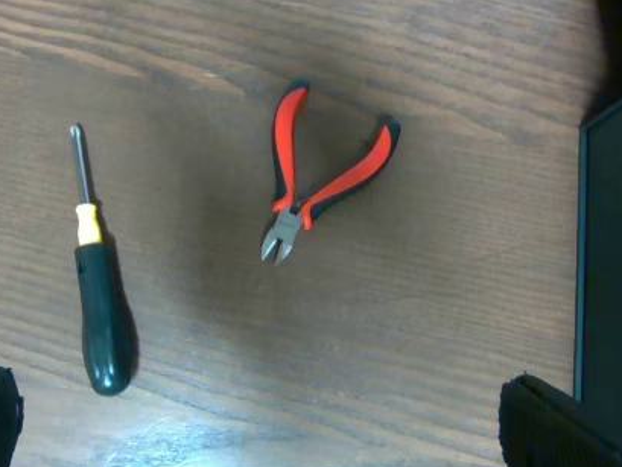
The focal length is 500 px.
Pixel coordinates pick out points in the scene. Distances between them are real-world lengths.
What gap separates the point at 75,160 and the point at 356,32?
0.19 m

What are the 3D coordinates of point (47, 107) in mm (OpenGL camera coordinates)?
(-157, 75, -278)

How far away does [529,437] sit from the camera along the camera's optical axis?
0.09 meters

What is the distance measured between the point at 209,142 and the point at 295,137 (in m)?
0.05

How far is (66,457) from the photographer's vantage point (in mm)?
240

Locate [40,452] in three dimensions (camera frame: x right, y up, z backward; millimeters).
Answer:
(-137, -111, -238)

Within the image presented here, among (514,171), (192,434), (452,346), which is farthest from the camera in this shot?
(514,171)

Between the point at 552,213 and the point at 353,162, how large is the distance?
11.9cm

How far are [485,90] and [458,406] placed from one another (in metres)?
0.19

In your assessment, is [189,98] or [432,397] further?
[189,98]

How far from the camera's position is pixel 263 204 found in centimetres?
28.1

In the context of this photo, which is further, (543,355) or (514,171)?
(514,171)

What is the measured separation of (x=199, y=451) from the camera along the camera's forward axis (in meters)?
0.25

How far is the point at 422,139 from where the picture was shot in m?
0.30

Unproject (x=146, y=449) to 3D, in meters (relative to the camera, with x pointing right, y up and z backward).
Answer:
(-0.084, -0.110, -0.245)

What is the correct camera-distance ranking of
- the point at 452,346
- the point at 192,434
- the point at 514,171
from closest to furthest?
the point at 192,434
the point at 452,346
the point at 514,171

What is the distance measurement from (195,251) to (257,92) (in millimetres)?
104

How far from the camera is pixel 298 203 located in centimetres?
27.6

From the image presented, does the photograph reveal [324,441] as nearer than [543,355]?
Yes

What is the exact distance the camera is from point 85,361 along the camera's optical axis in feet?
0.77

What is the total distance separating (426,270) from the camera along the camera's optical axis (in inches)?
11.16

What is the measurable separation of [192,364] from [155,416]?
3.2 cm

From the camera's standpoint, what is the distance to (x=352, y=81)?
305mm
